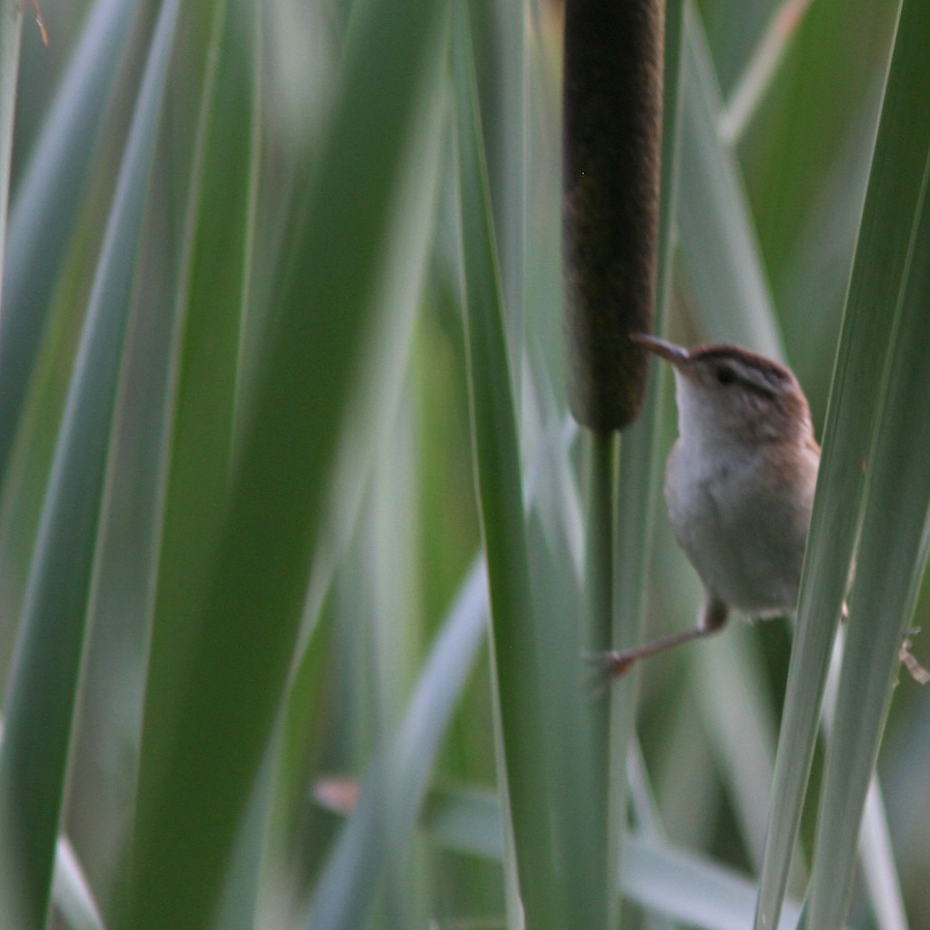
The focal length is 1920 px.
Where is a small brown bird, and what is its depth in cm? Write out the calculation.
Location: (737, 487)
Endpoints: (732, 345), (743, 613)
Size in pixels = √((743 − 732)² + (613 − 345)²) = 268 px
Real size ≈ 6.3 cm
Distance from the camera = focal length × real size ÷ size in pixels = 1920 × 6.3 ÷ 268 = 45.1 cm
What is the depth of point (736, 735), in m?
0.444
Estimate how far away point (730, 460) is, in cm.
45.4
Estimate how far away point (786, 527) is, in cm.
44.6
